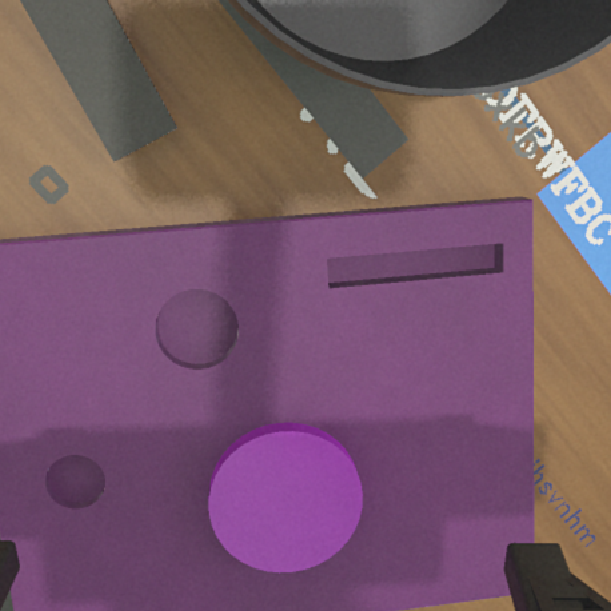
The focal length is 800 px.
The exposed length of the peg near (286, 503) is 0.6 centimetres.
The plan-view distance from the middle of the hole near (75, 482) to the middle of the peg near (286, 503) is 5.4 centimetres.
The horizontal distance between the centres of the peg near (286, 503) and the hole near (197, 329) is 5.0 centimetres.
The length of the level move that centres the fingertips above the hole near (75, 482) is 4.7 centimetres.
